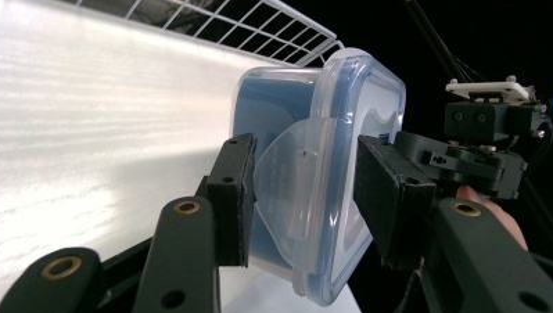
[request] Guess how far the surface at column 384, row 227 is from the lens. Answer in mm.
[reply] 83 millimeters
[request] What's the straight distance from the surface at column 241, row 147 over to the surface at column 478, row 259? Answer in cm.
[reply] 7.1 centimeters
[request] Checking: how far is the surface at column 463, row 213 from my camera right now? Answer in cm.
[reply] 6.7 centimeters
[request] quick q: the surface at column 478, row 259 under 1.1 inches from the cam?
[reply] no
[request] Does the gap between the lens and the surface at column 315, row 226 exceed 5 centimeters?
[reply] yes
